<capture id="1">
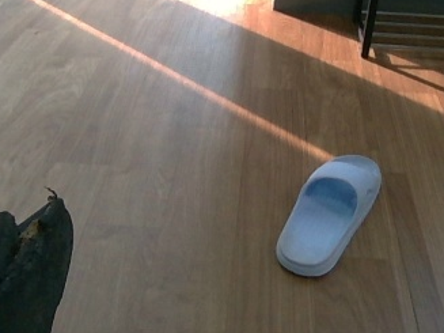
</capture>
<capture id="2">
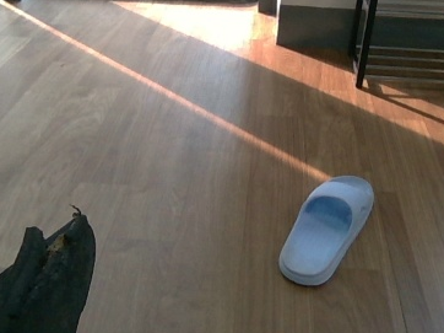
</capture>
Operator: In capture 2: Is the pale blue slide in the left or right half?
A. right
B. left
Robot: A.
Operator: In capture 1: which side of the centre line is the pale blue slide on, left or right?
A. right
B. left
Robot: A.
